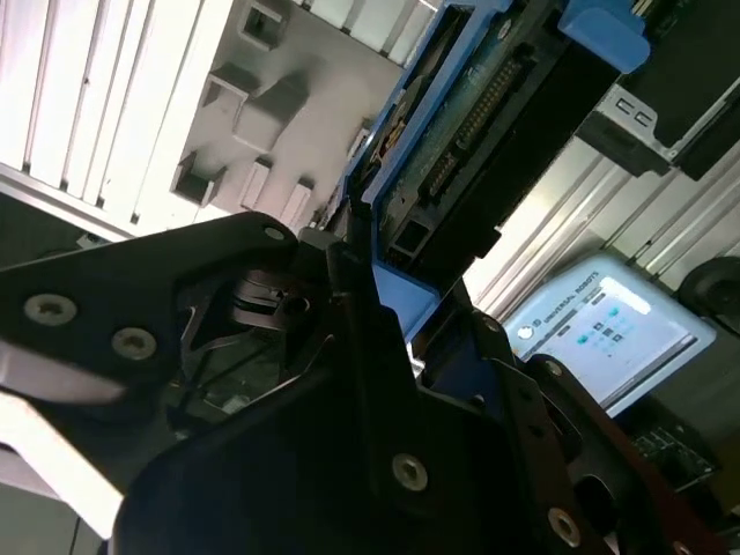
- What's the distance from my viewpoint to the surface at (305, 266)?
- About 4.4 inches
- The surface at (470, 273) — depth?
- About 21.4 inches
- Is the gap between the camera and the surface at (528, 47) smaller than 2 inches? (yes/no)
- No
- Quick one: depth of the surface at (464, 465)?
- About 3.0 inches
- Guess how far the surface at (652, 458) is from the lens.
- About 70.7 inches
- Find the difference in distance from the camera, the surface at (713, 287) versus the surface at (452, 376).
- About 16.2 inches
- Give an estimate of the distance between the surface at (452, 376) and the surface at (528, 47).
- About 3.1 inches
